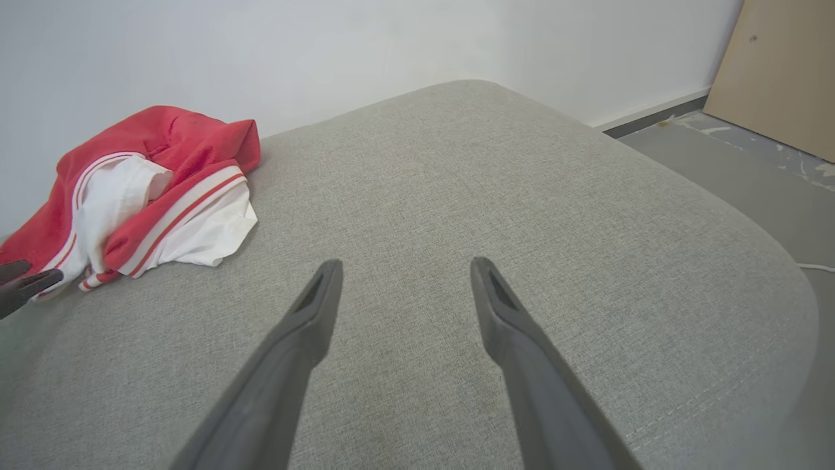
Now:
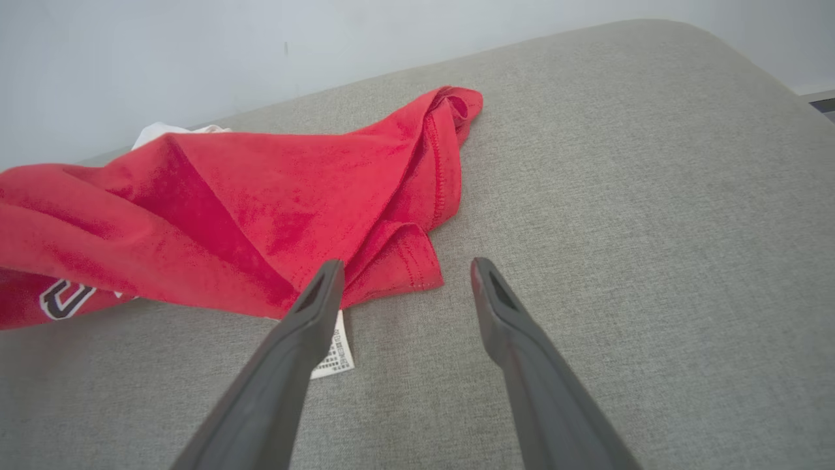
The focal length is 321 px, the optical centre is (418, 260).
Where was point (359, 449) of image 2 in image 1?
[234, 316]
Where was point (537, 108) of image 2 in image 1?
[366, 130]
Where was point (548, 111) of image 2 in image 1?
[373, 130]
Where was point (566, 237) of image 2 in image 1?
[376, 184]
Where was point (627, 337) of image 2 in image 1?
[408, 220]
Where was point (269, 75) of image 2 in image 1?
hidden
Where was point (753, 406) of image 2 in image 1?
[481, 234]
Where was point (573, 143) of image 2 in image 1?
[385, 142]
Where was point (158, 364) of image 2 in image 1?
[80, 315]
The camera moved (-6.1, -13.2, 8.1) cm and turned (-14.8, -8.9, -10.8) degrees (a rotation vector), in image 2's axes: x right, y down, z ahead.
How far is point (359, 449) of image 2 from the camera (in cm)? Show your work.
Match in image 1: (234, 316)
Lens distortion: small
With the camera's turn undone = (234, 316) rotated by (14.8, 8.9, 10.8) degrees = (296, 203)
Shift in y = 203 − 449 = -246 px
Pixels from centre = 203 − 260 = -57 px
Depth = (focal length × move down − pixels from centre × move ahead) / shift = (321 × (-13.2) − (-57) × 8.1) / (-246) = (-4237.2 − (-461.7)) / (-246) = -3775.5 / (-246) = 15.3 cm
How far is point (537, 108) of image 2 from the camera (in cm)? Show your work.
Match in image 1: (366, 130)
Lens distortion: small
With the camera's turn undone = (366, 130) rotated by (14.8, 8.9, 10.8) degrees = (450, 17)
Shift in y = 17 − 108 = -91 px
Pixels from centre = 17 − 260 = -243 px
Depth = (focal length × move down − pixels from centre × move ahead) / shift = (321 × (-13.2) − (-243) × 8.1) / (-91) = (-4237.2 − (-1968.3)) / (-91) = -2268.9 / (-91) = 24.9 cm
